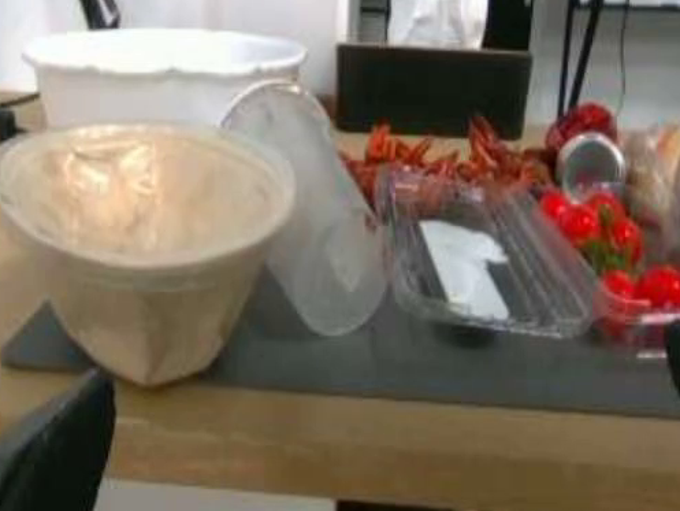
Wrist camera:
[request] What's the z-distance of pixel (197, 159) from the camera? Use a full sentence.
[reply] The depth of pixel (197, 159) is 404mm.
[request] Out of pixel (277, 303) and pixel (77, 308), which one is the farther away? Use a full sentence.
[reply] Out of pixel (277, 303) and pixel (77, 308), the one further from the camera is pixel (277, 303).
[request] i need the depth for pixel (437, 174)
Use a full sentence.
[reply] From the lens, pixel (437, 174) is about 526mm away.
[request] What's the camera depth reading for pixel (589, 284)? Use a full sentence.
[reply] From the viewpoint of this photo, pixel (589, 284) is 353mm away.
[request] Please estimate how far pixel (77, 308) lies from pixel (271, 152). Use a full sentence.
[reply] The distance from pixel (77, 308) to pixel (271, 152) is 124mm.
